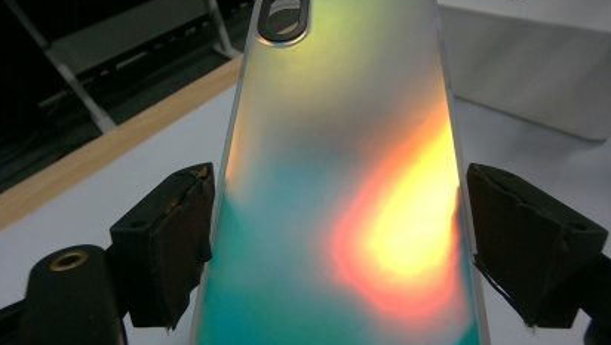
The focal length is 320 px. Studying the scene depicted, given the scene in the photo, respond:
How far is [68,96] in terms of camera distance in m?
1.767

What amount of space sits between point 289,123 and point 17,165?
183.8 cm

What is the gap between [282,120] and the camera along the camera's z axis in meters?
0.113

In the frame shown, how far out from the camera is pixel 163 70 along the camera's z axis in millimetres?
1839

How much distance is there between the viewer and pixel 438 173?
0.310 feet

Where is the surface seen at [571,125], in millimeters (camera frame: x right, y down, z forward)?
(232, -41, 276)

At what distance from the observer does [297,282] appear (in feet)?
0.289

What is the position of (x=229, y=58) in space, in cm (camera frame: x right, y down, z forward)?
(-42.4, -63.5, 179.1)

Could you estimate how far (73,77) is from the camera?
1.369 meters

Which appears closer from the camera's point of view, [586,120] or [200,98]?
[586,120]

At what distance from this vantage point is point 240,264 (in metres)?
0.092

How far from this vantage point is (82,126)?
1574mm

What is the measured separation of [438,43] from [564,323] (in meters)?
0.098

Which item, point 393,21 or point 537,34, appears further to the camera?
point 537,34

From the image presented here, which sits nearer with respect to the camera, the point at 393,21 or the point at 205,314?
the point at 205,314

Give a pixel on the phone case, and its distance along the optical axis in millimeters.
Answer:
(343, 178), 98 millimeters

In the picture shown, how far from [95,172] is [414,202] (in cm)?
36.4

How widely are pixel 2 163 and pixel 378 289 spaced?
194.5cm
